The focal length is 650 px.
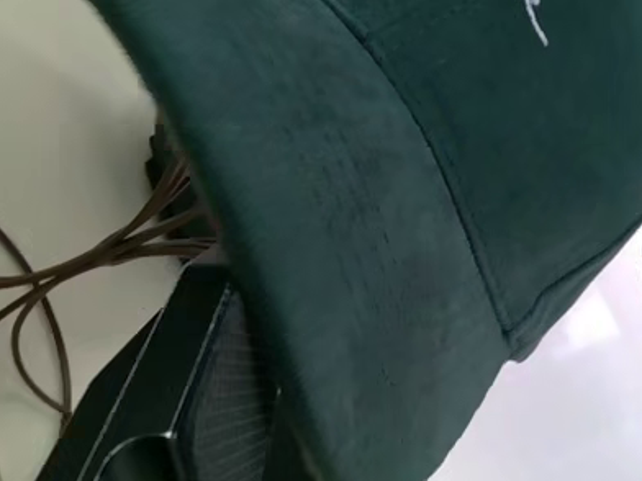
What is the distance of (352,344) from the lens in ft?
0.291

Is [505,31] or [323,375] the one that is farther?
[505,31]

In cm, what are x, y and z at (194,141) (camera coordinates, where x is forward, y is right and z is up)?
(7.4, -1.4, 1.1)

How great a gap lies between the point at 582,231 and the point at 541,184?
0.061 feet

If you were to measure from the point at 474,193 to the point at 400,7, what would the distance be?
39 mm

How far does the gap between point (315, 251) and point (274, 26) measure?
38mm

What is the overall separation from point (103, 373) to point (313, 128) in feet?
0.150

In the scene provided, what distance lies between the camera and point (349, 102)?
10.7 cm

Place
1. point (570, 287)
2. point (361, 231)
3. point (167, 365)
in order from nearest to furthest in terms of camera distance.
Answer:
1. point (167, 365)
2. point (361, 231)
3. point (570, 287)

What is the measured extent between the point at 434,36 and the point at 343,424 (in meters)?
0.076

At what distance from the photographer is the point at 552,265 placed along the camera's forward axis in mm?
139

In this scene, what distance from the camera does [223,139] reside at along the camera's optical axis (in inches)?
2.99

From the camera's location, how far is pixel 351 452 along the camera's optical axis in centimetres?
8.6

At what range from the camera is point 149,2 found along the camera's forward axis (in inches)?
2.98

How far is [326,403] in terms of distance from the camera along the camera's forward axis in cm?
8.2

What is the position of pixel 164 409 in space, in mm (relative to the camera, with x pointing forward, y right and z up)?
(62, -14, -16)

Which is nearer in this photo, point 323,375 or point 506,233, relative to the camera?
point 323,375

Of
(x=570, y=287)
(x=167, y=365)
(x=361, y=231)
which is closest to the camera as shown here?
(x=167, y=365)

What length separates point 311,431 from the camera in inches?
3.19

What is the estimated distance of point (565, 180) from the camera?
139mm

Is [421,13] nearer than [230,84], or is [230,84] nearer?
[230,84]

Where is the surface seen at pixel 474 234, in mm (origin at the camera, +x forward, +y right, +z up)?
(124, 30, 1)

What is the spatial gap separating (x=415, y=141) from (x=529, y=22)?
1.60 inches
